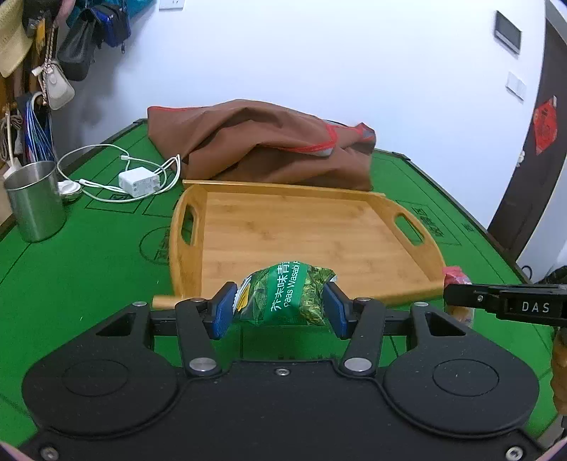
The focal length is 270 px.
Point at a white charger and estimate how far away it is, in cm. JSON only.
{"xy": [138, 180], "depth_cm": 37.6}
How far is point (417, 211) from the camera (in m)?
0.53
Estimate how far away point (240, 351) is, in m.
0.21
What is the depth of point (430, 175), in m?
0.99
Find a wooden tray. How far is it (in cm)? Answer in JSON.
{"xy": [184, 249], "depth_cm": 26.7}
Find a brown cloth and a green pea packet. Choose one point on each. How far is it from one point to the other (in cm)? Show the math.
Brown cloth: pixel (259, 141), depth ≈ 39.0 cm
Green pea packet: pixel (284, 296), depth ≈ 14.0 cm
Difference in the image plane ≈ 16.8 cm
Depth difference = 39.0 - 14.0 = 25.0 cm
Total distance = √(difference in the image plane² + depth difference²) = √(16.8² + 25.0²) = 30.1 cm
